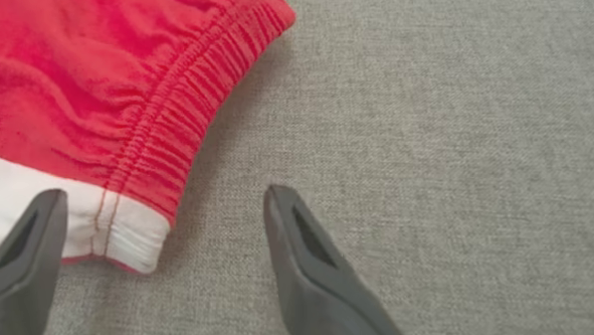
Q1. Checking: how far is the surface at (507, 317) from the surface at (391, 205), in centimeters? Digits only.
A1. 4.0

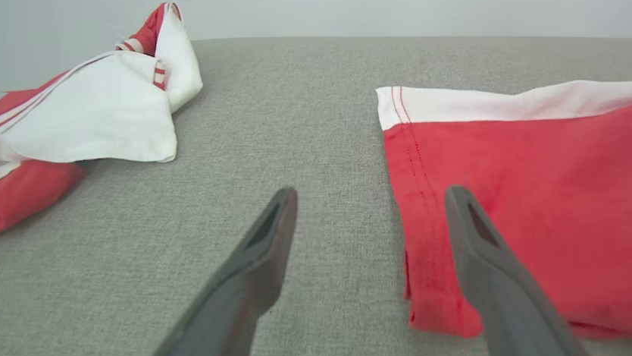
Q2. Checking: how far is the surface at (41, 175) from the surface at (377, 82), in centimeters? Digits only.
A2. 23.6

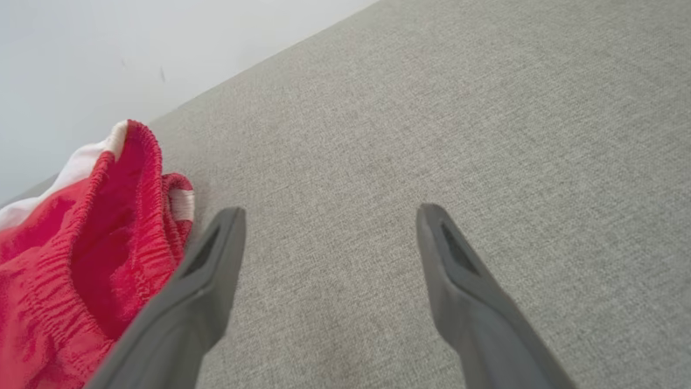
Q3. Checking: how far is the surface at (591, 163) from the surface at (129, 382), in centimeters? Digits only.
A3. 16.9

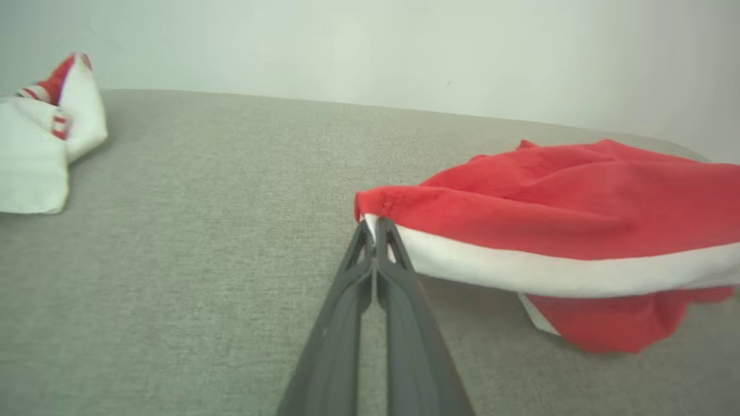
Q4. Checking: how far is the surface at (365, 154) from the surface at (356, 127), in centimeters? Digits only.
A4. 5.9

